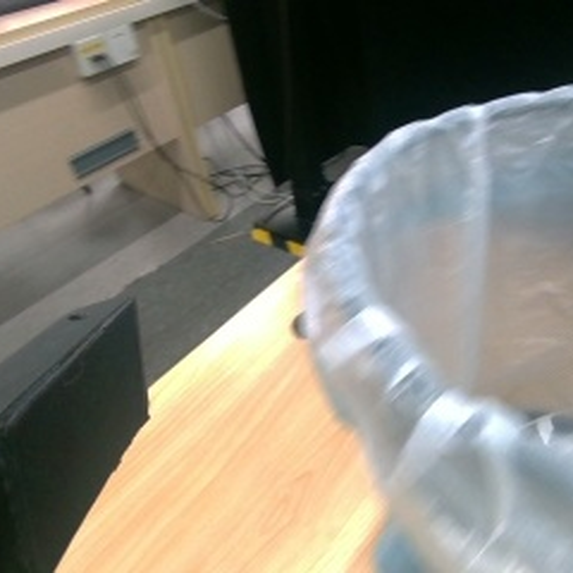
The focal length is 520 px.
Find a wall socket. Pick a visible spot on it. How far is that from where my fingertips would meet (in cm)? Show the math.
Where the fingertips would meet: at (369, 321), depth ≈ 11.4 cm
Wall socket: at (103, 51), depth ≈ 133.6 cm
Ahead = object depth - fingertip depth = 133.6 - 11.4 = 122.2 cm
Right of the fingertips ≈ -58.4 cm
Down from the fingertips ≈ -61.9 cm
Straight-line distance = sqrt(ahead^2 + right^2 + down^2) = sqrt(122.2^2 + (-58.4)^2 + (-61.9)^2) = 148.9 cm
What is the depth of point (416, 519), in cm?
13.3
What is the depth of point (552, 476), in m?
0.12
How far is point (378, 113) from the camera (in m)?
1.60
